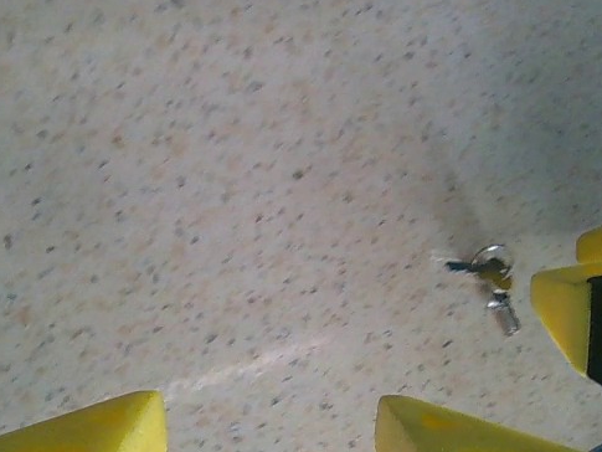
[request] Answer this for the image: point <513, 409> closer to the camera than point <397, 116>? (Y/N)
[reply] N
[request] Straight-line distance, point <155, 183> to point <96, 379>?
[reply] 71 mm
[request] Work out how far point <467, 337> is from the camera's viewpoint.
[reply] 236 mm
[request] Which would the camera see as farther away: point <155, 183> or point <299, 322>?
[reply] point <299, 322>
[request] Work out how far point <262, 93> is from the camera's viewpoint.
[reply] 180 mm
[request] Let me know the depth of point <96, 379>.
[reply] 161 mm
